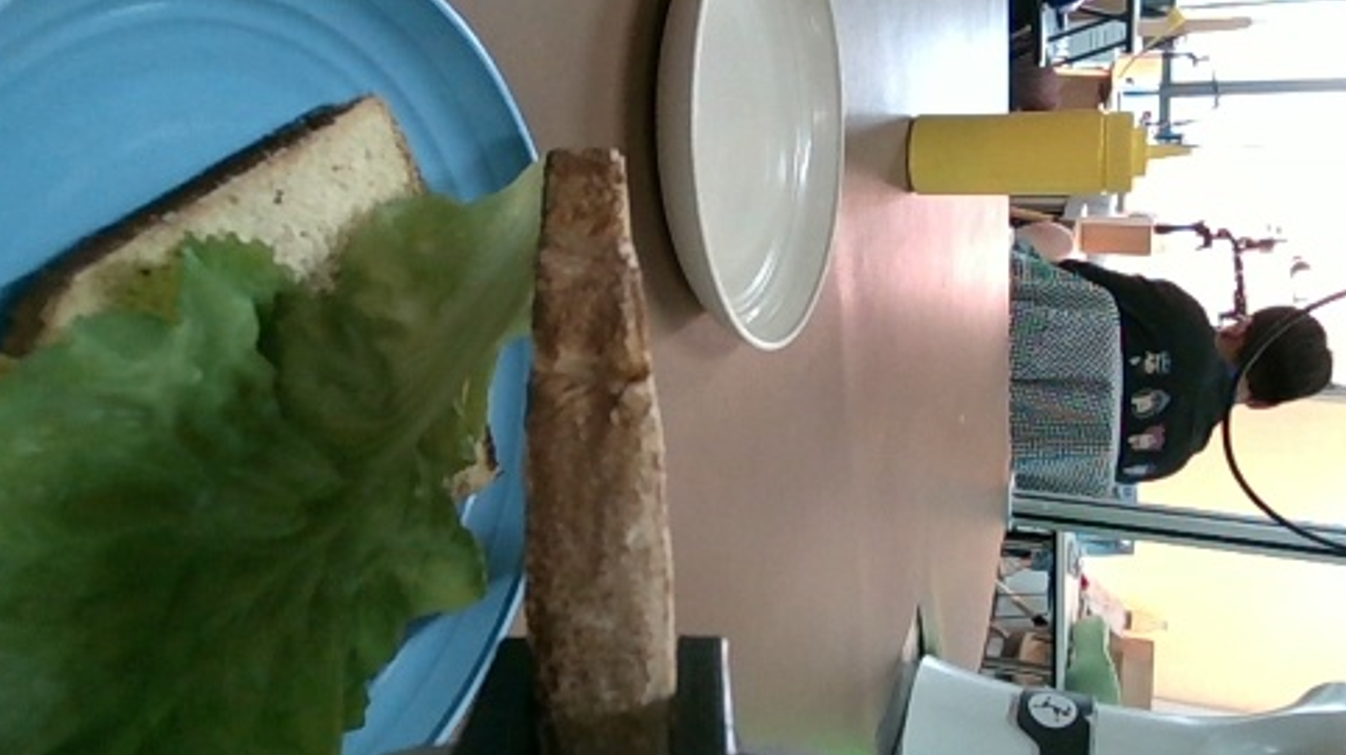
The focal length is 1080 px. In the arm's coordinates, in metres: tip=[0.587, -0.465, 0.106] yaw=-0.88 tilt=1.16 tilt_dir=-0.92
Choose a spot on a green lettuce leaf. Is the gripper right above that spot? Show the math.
Green lettuce leaf: at (176, 533)
Going straight down, the gripper lands at: (231, 620)
Gap right in the picture ≈ -0.006 m
Gap up in the picture ≈ 0.018 m
Picture right, in the arm's axes = (cos(yaw), sin(yaw)) = (cos(-0.88), sin(-0.88)) = (0.637, -0.771)
Picture up, in the arm's axes = (-sin(yaw), cos(yaw)) = (0.771, 0.637)
Move = gap right · picture right + gap up · picture up = -0.006 · (0.637, -0.771) + 0.018 · (0.771, 0.637) = (0.010, 0.016) m
Goal = tip + move = (0.587, -0.465) + (0.010, 0.016) = (0.597, -0.449) m
Distance to move = √(0.010² + 0.016²) = 0.019 m
Lined up (within 0.02 m)? 0.019 < 0.02, so yes
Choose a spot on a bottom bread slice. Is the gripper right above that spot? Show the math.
Bottom bread slice: at (229, 213)
Going straight down, the gripper lands at: (231, 620)
Gap right in the picture ≈ 0.026 m
Gap up in the picture ≈ 0.073 m
Picture right, in the arm's axes = (cos(yaw), sin(yaw)) = (cos(-0.88), sin(-0.88)) = (0.637, -0.771)
Picture up, in the arm's axes = (-sin(yaw), cos(yaw)) = (0.771, 0.637)
Move = gap right · picture right + gap up · picture up = 0.026 · (0.637, -0.771) + 0.073 · (0.771, 0.637) = (0.073, 0.026) m
Goal = tip + move = (0.587, -0.465) + (0.073, 0.026) = (0.660, -0.439) m
Distance to move = √(0.073² + 0.026²) = 0.077 m
Lined up (within 0.02 m)? 0.077 ≥ 0.02, so no
